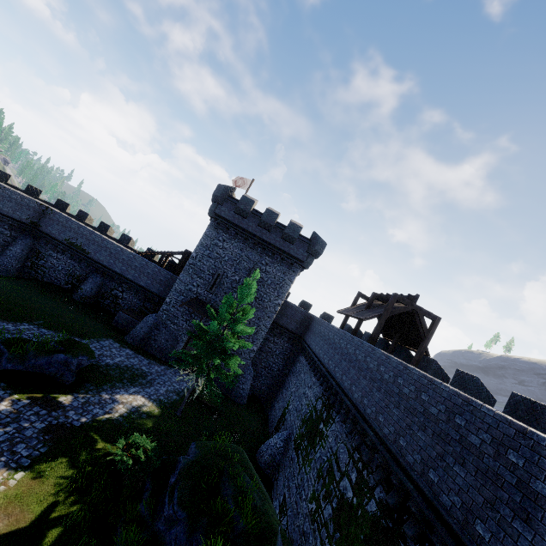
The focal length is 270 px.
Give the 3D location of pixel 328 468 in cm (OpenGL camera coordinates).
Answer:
(247, -870, -1219)

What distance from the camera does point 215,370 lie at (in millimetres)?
17608

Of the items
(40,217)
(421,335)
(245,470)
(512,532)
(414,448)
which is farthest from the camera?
(40,217)

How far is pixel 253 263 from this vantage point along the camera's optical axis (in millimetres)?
26358

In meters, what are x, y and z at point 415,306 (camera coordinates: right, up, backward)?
(8.25, -1.97, -15.86)

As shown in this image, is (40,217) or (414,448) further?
(40,217)

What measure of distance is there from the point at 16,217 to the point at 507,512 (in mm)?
39240

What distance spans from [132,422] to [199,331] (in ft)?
19.8

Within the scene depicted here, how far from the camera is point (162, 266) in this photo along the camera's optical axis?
3153 centimetres

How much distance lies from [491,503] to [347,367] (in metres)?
9.22

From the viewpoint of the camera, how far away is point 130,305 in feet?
96.1

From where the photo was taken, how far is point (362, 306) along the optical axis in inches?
796

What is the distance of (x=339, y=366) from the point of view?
613 inches

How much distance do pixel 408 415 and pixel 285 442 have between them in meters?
12.6

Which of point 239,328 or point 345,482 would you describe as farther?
point 239,328

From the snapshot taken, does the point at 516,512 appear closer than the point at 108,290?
Yes

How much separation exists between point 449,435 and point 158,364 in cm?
2241

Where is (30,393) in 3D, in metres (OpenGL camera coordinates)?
(-11.76, -5.86, -13.28)

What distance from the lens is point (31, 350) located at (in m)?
14.5

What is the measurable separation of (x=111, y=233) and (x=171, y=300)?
15479 mm

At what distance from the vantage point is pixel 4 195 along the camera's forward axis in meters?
26.8

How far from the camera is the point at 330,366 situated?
16.8 metres

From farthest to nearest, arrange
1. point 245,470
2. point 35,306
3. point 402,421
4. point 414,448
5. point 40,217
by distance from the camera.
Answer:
point 40,217 → point 35,306 → point 245,470 → point 402,421 → point 414,448
